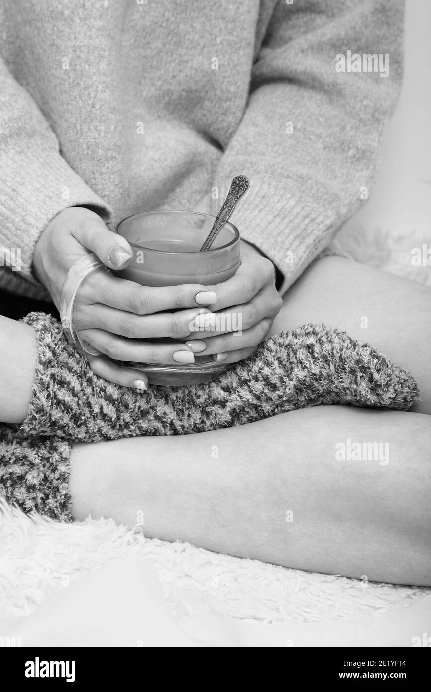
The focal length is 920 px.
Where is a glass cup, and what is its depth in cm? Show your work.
Position in the image: (178, 267)
Edges: (174, 212), (187, 383)
Span in the image = √((187 − 174)² + (383 − 212)²) = 171 px
True span ≈ 10.8 cm
Depth = focal length × true span / span in the image = 920 × 10.8 / 171 = 58.1 cm
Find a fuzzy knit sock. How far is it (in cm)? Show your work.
Position in the image: (214, 401)
Edges: (31, 401), (407, 374)
Span in the image = √((407 − 31)² + (401 − 374)²) = 377 px
True span ≈ 24.4 cm
Depth = focal length × true span / span in the image = 920 × 24.4 / 377 = 59.5 cm
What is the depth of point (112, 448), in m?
0.607
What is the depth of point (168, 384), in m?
0.598
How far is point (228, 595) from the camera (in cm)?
54.0
